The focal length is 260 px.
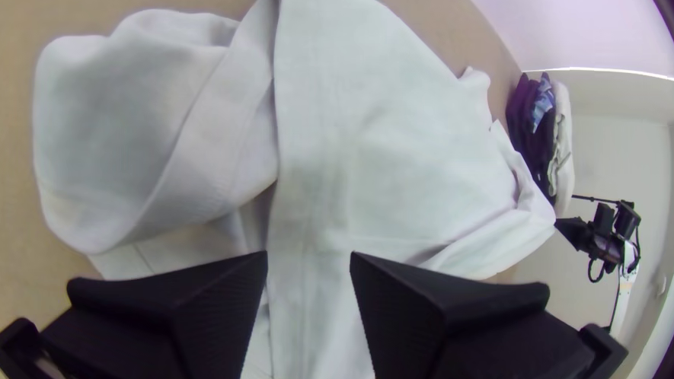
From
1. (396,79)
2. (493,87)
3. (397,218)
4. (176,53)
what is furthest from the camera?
(493,87)

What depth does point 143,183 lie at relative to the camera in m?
0.076

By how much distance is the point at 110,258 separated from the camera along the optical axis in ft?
0.285

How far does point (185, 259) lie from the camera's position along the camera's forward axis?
0.111 m

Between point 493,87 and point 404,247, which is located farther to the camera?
point 493,87

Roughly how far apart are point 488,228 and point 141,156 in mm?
293

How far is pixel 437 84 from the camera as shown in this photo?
16.6 cm

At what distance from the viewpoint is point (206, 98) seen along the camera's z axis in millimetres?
84

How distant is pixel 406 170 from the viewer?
0.162 m

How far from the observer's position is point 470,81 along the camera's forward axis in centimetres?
27.3

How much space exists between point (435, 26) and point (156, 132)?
308mm

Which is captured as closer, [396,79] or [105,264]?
[105,264]

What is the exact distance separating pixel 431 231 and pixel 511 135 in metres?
0.425

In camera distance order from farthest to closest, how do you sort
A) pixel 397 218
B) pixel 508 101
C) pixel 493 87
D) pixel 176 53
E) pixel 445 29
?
pixel 508 101 > pixel 493 87 > pixel 445 29 > pixel 397 218 > pixel 176 53

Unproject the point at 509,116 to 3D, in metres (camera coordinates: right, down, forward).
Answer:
(0.354, -0.147, 0.436)

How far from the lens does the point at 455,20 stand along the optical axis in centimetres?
29.3

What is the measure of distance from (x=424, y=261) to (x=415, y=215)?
5.3 centimetres

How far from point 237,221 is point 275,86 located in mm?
69

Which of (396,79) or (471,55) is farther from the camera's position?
(471,55)

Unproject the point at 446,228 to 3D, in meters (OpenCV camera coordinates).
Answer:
(0.095, 0.033, 0.211)

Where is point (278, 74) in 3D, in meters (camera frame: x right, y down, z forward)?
(-0.024, -0.050, 0.103)

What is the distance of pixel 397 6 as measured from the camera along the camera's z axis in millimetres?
206

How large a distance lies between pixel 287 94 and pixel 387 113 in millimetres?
62
